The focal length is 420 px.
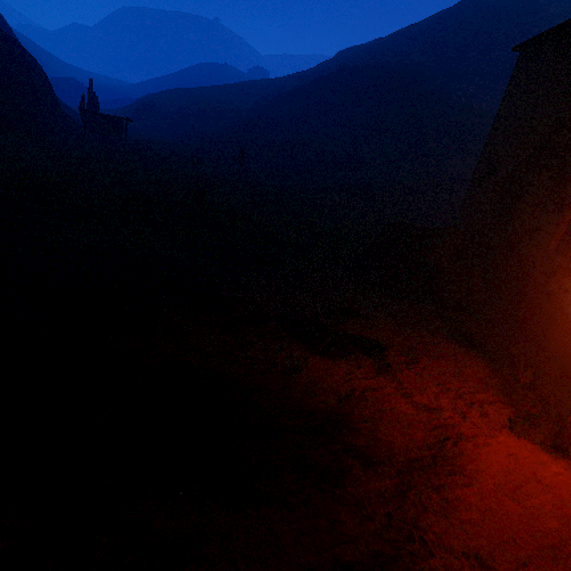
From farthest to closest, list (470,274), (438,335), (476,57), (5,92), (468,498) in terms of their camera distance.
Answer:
(476,57) > (5,92) > (470,274) > (438,335) > (468,498)

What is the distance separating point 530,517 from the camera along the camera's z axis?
5041 mm

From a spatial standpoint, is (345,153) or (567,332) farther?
(345,153)

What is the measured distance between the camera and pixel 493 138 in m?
16.2

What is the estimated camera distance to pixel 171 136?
156 ft

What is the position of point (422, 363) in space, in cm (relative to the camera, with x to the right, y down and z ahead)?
(246, 146, 811)

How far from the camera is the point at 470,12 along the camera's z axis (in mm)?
51306

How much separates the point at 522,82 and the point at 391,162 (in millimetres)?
17474

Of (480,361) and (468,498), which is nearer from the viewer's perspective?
(468,498)

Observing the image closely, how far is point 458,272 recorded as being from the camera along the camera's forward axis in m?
11.3

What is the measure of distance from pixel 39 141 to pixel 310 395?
2532cm

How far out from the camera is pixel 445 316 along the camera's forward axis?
35.7 ft

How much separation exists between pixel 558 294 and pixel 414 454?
612 cm

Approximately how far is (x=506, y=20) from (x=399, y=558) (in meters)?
57.4

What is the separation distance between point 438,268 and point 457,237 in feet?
3.96

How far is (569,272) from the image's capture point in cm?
957

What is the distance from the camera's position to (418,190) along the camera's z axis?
2564 centimetres

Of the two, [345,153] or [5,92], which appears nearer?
[5,92]

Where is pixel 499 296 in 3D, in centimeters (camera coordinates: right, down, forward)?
(579, 37, 1257)

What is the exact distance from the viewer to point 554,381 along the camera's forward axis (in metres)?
8.56

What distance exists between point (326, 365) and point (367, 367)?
0.80 meters

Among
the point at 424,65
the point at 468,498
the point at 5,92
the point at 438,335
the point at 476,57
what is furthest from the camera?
the point at 476,57

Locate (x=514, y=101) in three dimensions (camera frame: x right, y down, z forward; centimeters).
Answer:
(723, -586, 1521)
